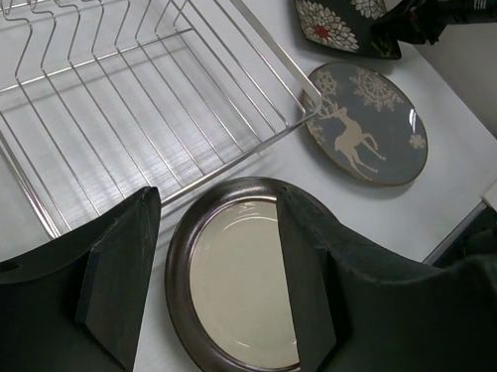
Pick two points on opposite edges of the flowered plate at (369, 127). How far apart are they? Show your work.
Physical size ~ 21.5 cm
Opposite edges: (313, 71), (417, 175)
Apparent size = sqrt((417 - 313)**2 + (175 - 71)**2) = 147 px
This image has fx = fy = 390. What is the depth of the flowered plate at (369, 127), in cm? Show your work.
Distance = focal length * physical size / apparent size = 390 * 21.5 / 147 = 57.0 cm
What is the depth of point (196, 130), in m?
0.487
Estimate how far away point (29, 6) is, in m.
0.491
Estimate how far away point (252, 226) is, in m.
0.439
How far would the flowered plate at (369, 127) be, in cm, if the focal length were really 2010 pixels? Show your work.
Distance = focal length * physical size / apparent size = 2010 * 21.5 / 147 = 294.0 cm
